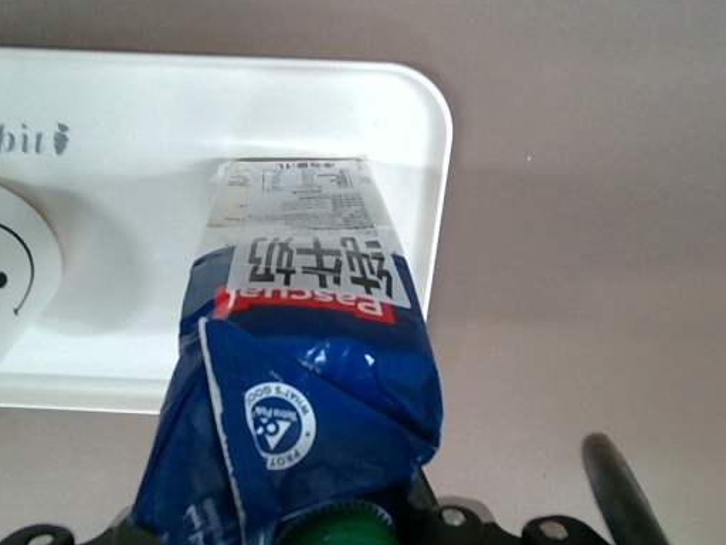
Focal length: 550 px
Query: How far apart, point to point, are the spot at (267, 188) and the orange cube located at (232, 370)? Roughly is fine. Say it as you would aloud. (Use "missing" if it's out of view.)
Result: missing
Query: Find the real distance, not the image one, between the milk located at (314, 351) and the spot at (240, 100). Roughly is fine. Say it as you would aloud. (Use "missing" if it's out of view.)
Result: Eighteen centimetres.
Query: Quick one: depth of the tray located at (170, 124)? Roughly is fine. Say it as you would aloud. (Use "missing" if it's out of view.)
Result: Twenty-six centimetres.
Query: Let me know whether the spot at (168, 436) is farther from the camera than 6.5 centimetres.
Result: Yep.
